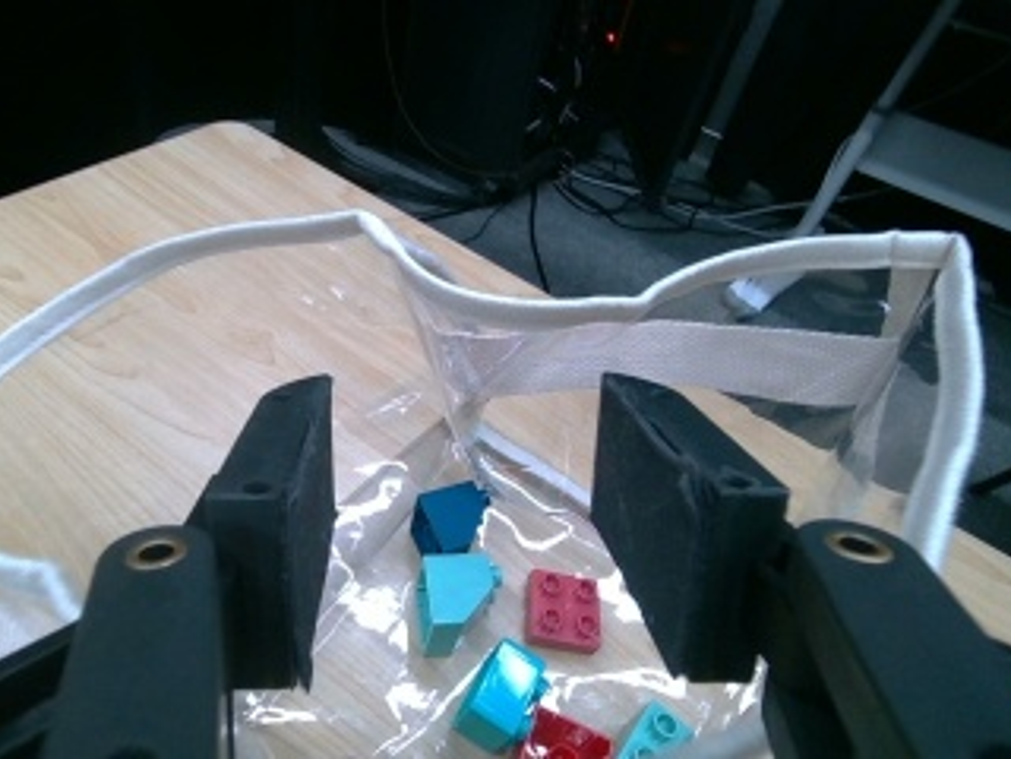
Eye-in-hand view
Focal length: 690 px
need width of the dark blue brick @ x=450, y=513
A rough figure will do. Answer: Something like 3 cm.
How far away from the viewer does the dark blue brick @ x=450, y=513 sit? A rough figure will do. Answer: I'd say 31 cm.
